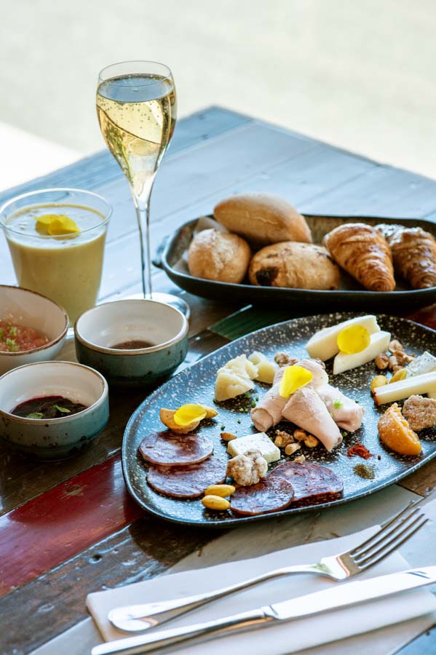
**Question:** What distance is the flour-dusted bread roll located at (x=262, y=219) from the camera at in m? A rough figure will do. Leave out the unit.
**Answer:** 1.05

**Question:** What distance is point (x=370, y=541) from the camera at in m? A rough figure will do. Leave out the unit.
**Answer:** 0.77

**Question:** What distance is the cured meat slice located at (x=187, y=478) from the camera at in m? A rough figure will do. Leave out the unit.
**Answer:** 0.82

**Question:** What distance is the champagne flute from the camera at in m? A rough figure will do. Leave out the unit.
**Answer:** 0.95

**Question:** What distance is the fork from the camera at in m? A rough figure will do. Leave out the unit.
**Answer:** 0.76

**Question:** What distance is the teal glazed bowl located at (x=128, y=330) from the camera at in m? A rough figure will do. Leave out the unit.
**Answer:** 0.96

